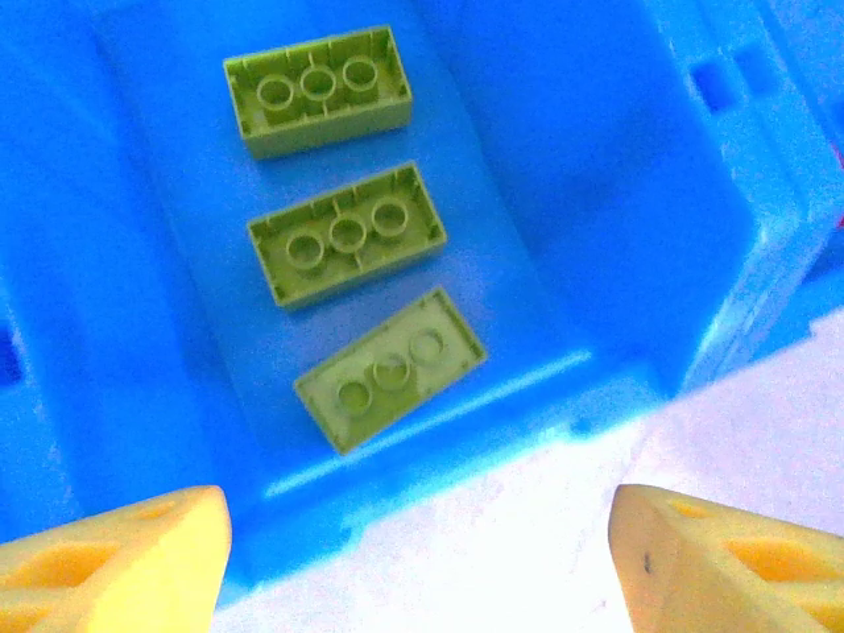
**If this image were split down the middle into two tiles, which tile would hold the part of the blue bin at <625, 157>, left or right?**
Right

**Would the NumPy slice img[:, :img.shape[1] // 2] include the part of the blue bin at <625, 157>?**
No

